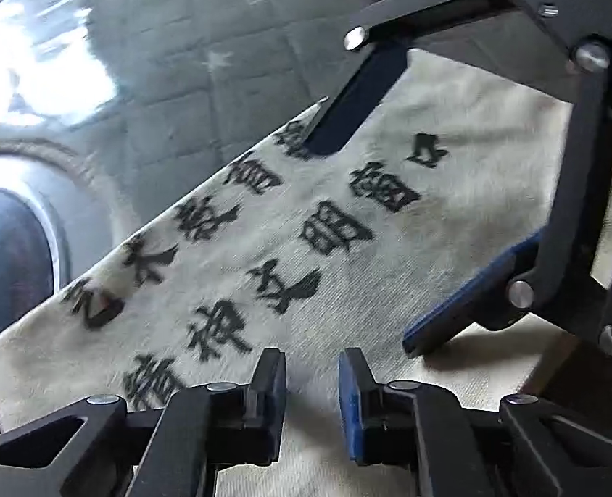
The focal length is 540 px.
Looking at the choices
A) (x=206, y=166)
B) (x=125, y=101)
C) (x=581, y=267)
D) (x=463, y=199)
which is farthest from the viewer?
(x=125, y=101)

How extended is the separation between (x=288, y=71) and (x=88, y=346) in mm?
185

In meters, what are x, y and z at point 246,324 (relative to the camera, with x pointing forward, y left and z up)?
(0.175, 0.019, -0.025)

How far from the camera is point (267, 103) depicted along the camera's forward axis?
0.884ft

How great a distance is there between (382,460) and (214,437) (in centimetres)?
3.2

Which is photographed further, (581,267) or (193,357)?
(193,357)

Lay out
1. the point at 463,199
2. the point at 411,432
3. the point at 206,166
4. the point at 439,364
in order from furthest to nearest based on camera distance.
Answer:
the point at 206,166
the point at 463,199
the point at 439,364
the point at 411,432

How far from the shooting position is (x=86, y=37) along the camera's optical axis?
14.65 inches

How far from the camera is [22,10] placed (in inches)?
17.96

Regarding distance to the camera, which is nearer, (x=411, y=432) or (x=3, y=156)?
(x=411, y=432)

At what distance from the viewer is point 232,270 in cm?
18.9

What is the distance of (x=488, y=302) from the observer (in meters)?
0.137

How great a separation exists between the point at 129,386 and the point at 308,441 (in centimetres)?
6.1

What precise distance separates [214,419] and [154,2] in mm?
388

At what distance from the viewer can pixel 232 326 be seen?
17.5 cm

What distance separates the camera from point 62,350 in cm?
17.3

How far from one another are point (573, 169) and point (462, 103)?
0.401 feet

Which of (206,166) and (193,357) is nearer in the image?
(193,357)

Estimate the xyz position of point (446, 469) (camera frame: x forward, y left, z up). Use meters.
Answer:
(0.073, -0.020, -0.032)

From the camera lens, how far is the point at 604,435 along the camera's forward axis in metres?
0.075

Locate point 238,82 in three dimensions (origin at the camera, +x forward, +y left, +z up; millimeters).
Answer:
(289, 37, 91)

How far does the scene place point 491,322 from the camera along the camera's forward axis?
0.140 metres

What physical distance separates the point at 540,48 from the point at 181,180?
21.3 cm
